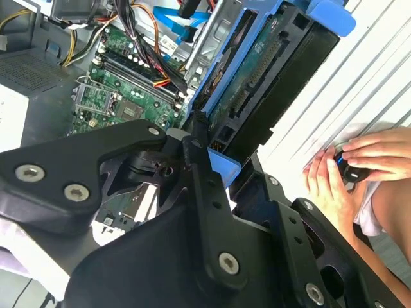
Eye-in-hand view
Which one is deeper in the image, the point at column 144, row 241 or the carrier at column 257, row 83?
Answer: the carrier at column 257, row 83
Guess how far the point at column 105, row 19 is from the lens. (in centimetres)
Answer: ~37.3 cm
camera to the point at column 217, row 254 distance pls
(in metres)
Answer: ~0.063 m
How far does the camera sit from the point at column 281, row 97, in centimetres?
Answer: ~11.0 cm
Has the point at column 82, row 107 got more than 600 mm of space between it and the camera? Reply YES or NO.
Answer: NO
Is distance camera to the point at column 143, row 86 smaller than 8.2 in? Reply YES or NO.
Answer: NO
